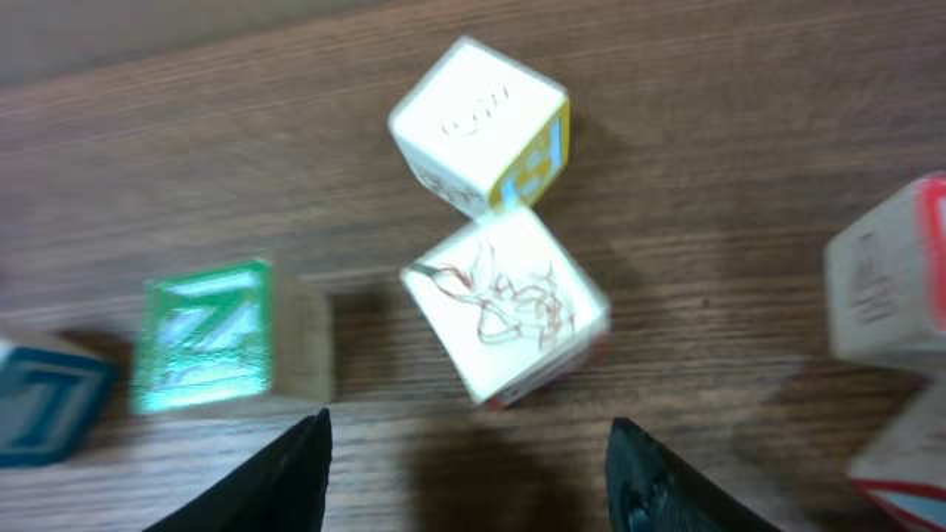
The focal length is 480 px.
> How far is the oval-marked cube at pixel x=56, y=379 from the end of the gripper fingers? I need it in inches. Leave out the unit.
4.3
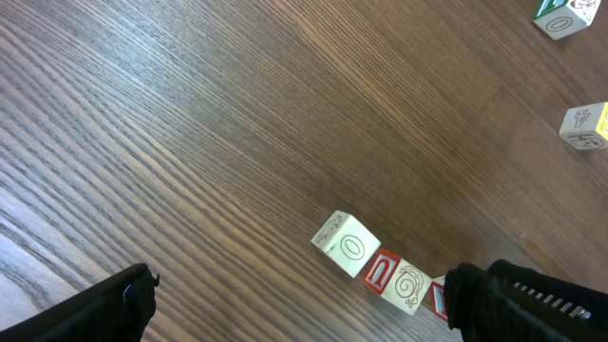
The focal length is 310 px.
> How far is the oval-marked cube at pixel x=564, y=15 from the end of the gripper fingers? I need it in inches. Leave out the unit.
12.7
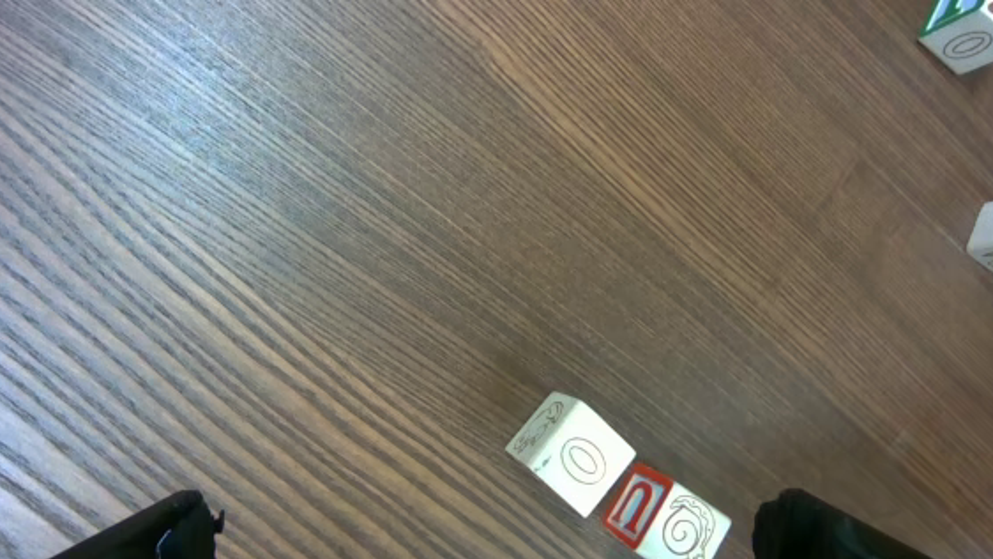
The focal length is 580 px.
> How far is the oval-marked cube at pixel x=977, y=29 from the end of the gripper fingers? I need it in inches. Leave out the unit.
12.7
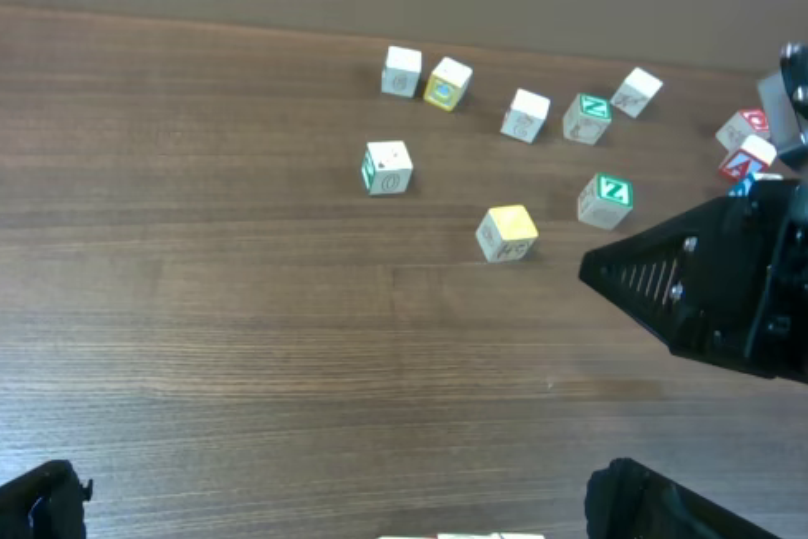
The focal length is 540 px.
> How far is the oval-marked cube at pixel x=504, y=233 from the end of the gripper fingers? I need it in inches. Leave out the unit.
13.0
